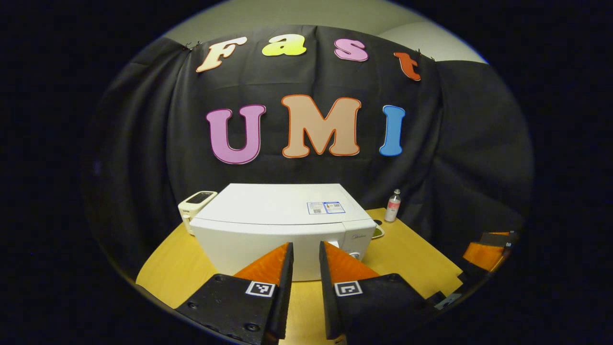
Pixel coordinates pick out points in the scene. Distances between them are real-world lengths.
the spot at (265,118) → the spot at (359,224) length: 60 centimeters
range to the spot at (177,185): 64 centimeters
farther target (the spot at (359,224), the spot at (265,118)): the spot at (265,118)
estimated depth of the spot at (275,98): 60 centimeters
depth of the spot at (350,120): 64 centimeters
